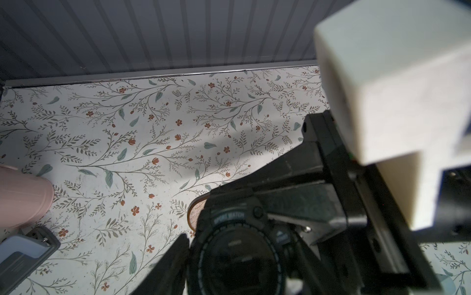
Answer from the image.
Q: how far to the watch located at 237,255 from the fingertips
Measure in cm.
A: 2.4 centimetres
